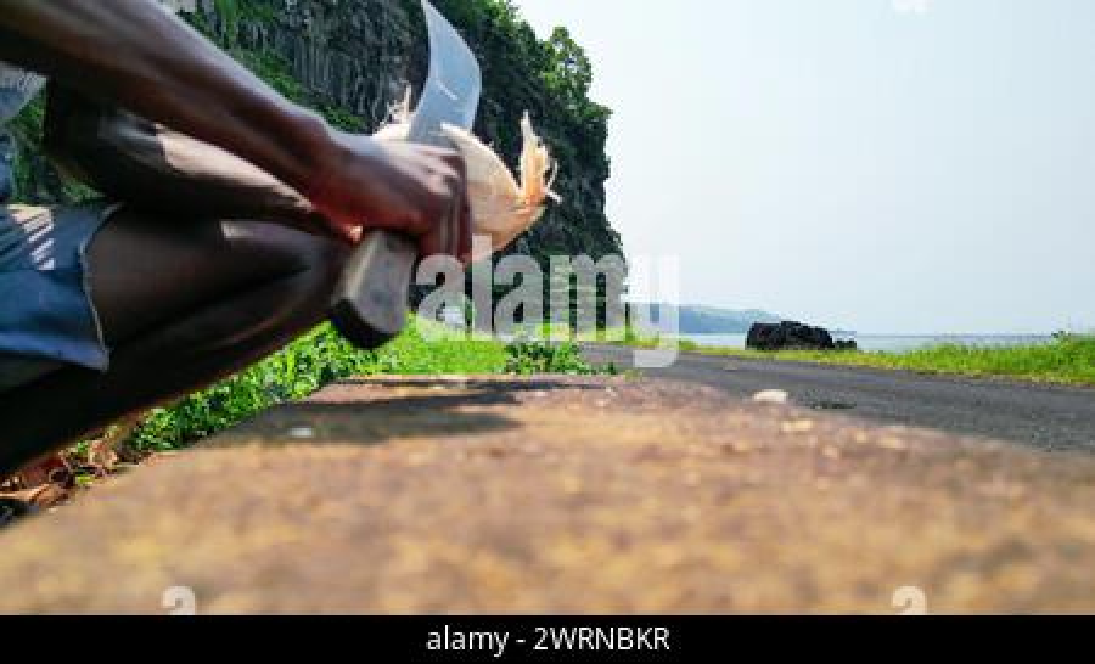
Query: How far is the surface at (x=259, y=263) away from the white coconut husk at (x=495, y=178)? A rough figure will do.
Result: 1 foot
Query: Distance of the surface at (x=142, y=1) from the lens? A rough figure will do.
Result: 5 feet
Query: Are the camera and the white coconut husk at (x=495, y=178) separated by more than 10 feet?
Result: No
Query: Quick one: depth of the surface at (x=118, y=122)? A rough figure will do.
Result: 5 feet
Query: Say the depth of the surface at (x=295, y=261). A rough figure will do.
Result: 5 feet
